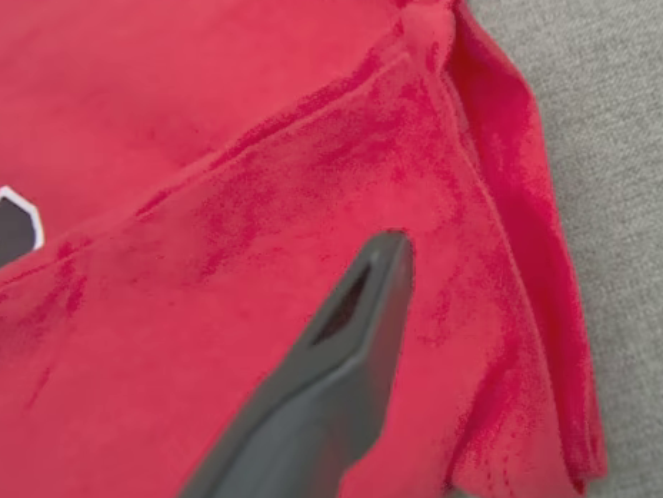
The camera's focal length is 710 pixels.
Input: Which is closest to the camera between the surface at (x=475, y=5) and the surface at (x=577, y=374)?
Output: That's the surface at (x=577, y=374).
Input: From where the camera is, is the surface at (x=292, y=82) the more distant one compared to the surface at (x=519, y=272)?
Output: Yes
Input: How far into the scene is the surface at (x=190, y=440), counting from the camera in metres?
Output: The camera is 0.17m from the surface at (x=190, y=440).
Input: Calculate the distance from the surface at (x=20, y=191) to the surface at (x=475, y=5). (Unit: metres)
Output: Straight line: 0.13m.
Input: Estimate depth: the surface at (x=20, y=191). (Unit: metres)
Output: 0.22m from the camera.
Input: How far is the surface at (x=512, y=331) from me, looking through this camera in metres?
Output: Estimated at 0.13m.
